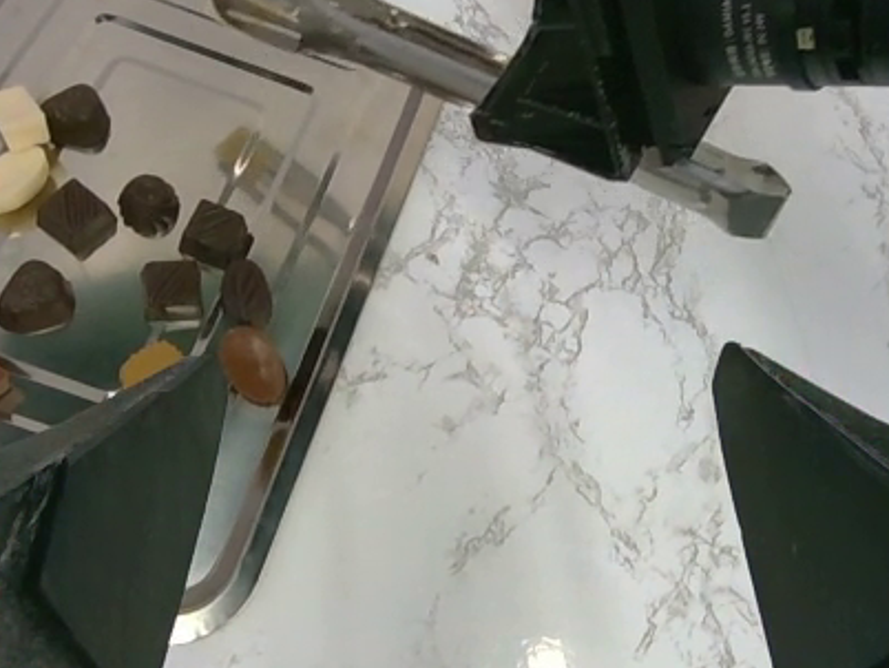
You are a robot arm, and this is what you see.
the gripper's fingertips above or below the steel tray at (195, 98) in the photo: Below.
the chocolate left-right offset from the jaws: 0.185 m to the left.
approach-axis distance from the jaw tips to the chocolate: 0.195 m.
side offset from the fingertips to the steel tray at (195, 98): 0.148 m to the left.
